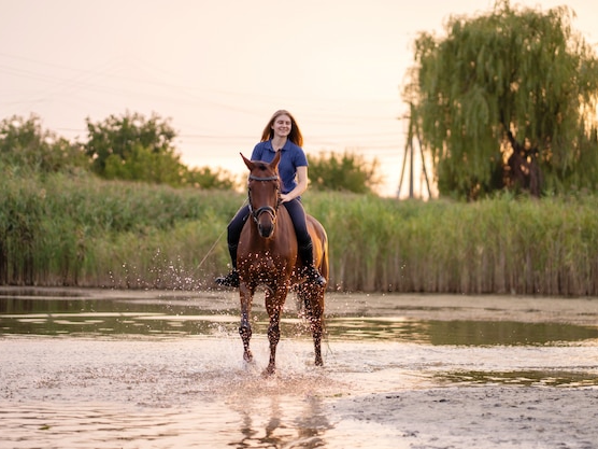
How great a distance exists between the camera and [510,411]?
865 cm

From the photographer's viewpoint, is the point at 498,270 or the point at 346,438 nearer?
the point at 346,438

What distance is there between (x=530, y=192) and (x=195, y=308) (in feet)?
89.3

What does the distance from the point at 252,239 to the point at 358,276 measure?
606 inches

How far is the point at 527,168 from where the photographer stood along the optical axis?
47.5 meters

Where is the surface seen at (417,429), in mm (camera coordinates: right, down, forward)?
(805, 1384, 8055)

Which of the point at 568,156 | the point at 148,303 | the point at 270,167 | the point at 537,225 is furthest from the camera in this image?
the point at 568,156

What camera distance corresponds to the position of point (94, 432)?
7.83 metres

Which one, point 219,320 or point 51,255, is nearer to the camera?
point 219,320

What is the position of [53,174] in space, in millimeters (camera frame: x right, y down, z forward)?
(-8085, -1628, 39015)

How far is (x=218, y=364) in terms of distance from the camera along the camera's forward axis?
12.5 metres

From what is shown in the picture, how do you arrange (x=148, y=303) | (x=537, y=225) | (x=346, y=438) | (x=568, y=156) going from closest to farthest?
(x=346, y=438)
(x=148, y=303)
(x=537, y=225)
(x=568, y=156)

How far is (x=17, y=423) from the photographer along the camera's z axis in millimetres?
8176

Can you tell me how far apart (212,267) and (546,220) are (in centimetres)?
792

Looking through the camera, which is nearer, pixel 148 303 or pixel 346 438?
pixel 346 438

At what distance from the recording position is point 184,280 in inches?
1120

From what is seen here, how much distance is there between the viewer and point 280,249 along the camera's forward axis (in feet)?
38.8

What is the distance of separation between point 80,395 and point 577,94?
38.9 metres

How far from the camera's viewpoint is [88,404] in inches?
362

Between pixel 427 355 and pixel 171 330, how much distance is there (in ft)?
15.2

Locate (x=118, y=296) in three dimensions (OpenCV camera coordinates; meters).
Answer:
(-3.75, 1.50, 24.71)

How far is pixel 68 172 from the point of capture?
141 ft

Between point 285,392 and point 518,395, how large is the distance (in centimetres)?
201
